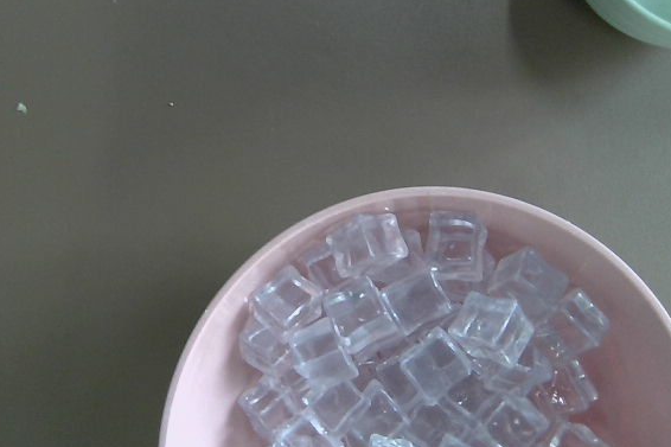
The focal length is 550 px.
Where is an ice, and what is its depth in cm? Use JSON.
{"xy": [491, 327], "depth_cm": 23.1}
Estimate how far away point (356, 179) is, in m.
0.30
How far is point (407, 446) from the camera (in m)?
0.24
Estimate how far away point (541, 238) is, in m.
0.22
